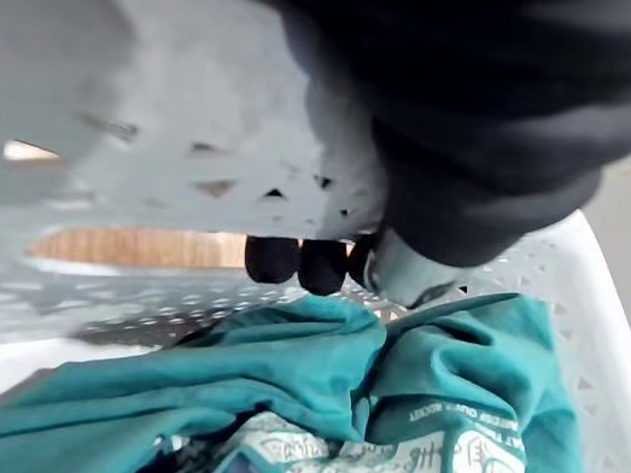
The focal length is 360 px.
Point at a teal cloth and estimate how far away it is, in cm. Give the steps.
Pixel: (286, 396)
Edge pixels: (5, 399), (570, 399)
Apparent size = 570 − 5 = 565 px
True size ≈ 20.9 cm
Distance = focal length × true size ÷ apparent size = 360 × 20.9 ÷ 565 = 13.3 cm
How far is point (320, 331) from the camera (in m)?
0.162
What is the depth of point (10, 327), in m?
0.134
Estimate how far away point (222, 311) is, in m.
0.166
